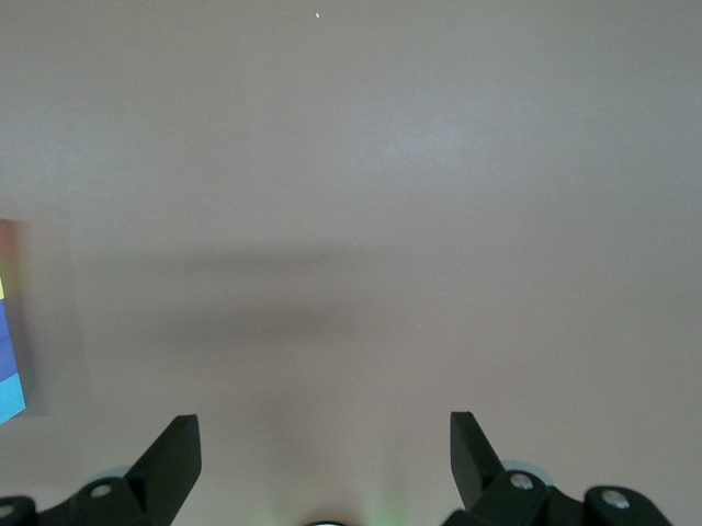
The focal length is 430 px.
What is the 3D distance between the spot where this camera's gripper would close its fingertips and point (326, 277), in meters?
0.463

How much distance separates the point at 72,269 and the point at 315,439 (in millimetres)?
450

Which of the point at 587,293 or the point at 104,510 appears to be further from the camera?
the point at 587,293

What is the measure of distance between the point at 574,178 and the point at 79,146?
2.291 feet

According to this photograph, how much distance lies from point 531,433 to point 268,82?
0.658m

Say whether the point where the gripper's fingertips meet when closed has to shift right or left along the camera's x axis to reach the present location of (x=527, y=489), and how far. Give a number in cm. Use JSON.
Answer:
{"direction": "right", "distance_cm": 5.2}

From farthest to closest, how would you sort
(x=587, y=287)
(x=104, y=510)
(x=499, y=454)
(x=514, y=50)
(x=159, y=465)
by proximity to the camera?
(x=499, y=454), (x=587, y=287), (x=514, y=50), (x=159, y=465), (x=104, y=510)

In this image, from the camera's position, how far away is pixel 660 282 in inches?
24.42

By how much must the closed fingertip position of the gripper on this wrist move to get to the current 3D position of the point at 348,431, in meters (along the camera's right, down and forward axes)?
(0.002, 0.203, 0.505)

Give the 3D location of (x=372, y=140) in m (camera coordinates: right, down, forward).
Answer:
(0.026, -0.173, 0.589)

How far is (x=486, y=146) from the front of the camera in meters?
0.589

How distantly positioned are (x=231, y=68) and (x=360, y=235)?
287mm

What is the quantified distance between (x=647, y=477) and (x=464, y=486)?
75.7 cm

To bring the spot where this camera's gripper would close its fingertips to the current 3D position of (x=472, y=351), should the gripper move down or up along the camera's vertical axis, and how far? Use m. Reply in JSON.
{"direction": "down", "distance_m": 0.071}

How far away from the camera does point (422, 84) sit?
1.888 ft

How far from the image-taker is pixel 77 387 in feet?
2.163

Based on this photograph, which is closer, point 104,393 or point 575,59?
point 575,59

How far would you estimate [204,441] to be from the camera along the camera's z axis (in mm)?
674

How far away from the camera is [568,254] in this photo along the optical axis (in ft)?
2.016

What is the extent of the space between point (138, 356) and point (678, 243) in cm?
82.1

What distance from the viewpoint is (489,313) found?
0.632m

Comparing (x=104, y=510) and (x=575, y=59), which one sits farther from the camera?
(x=575, y=59)

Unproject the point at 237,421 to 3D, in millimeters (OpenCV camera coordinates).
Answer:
(-183, 247, 667)

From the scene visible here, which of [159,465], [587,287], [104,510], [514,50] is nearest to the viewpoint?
[104,510]

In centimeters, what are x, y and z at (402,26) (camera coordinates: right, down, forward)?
(6.5, -31.8, 56.3)

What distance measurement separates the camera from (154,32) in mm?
566

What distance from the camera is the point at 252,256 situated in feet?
2.031
